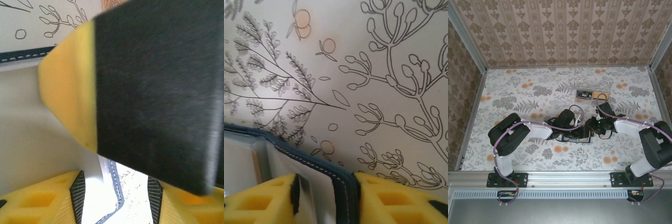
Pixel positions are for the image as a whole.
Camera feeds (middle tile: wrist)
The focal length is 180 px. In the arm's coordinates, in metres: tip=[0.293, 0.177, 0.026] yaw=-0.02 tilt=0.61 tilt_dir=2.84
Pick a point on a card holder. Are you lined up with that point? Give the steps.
Card holder: pixel (233, 154)
Going straight down, the gripper lands at: (325, 181)
Offset right in the image ≈ -0.082 m
Offset up in the image ≈ -0.008 m (measured in the arm's xy plane; from this camera angle, the point appears above the landing spot)
Image right, in the arm's axes = (cos(yaw), sin(yaw)) = (cos(-0.02), sin(-0.02)) = (1.000, -0.020)
Image up, in the arm's axes = (-sin(yaw), cos(yaw)) = (0.020, 1.000)
Move = offset right · image right + offset up · image up = -0.082 · (1.000, -0.020) + (-0.008) · (0.020, 1.000) = (-0.082, -0.006) m
New position = tip + move = (0.293, 0.177) + (-0.082, -0.006) = (0.211, 0.171) m
Distance to move = √((-0.082)² + (-0.006)²) = 0.082 m
Lined up (within 0.02 m)? 0.082 ≥ 0.02, so no
